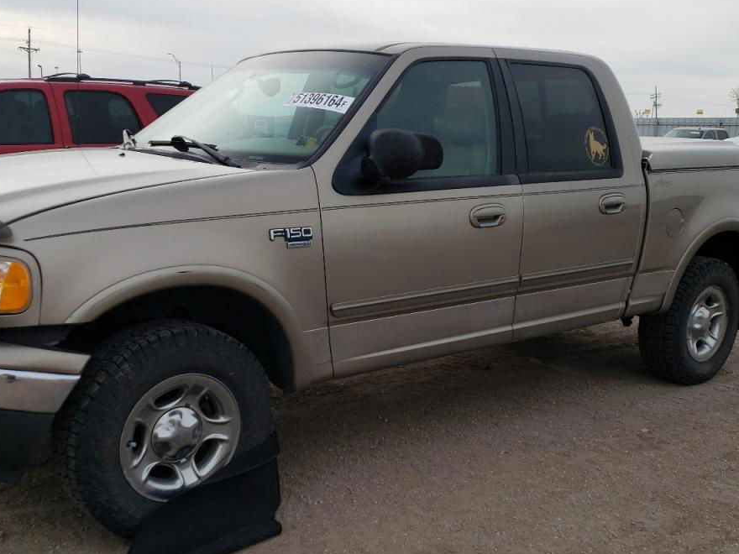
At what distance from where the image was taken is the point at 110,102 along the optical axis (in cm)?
815

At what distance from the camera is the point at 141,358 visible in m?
3.13

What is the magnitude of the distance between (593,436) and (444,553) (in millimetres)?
1611

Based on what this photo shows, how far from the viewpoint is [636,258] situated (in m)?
4.99

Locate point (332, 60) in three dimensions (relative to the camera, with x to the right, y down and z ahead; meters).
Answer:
(-0.18, -1.05, 4.21)

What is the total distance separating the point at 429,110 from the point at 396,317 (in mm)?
1000

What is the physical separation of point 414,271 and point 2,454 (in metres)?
1.89

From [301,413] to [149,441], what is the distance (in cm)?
166

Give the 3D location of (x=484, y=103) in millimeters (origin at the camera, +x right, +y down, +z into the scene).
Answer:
(568, -862, 4346)

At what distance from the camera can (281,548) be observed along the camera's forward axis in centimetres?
335

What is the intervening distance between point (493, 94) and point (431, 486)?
195cm

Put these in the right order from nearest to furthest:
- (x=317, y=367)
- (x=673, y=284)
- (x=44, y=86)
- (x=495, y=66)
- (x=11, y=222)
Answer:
(x=11, y=222) → (x=317, y=367) → (x=495, y=66) → (x=673, y=284) → (x=44, y=86)

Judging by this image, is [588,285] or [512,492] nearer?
[512,492]

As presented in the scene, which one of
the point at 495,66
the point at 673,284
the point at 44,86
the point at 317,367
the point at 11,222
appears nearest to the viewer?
the point at 11,222

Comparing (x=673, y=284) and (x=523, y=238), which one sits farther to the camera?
(x=673, y=284)

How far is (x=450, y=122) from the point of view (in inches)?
165

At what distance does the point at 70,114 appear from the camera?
7.96 meters

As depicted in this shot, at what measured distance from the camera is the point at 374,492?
153 inches

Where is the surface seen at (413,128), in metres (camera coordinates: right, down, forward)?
(0.20, -0.69, 4.04)

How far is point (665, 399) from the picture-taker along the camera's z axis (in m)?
5.34

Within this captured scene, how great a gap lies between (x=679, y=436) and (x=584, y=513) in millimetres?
1211

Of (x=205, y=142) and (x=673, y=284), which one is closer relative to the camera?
(x=205, y=142)

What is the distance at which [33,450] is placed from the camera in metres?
2.97
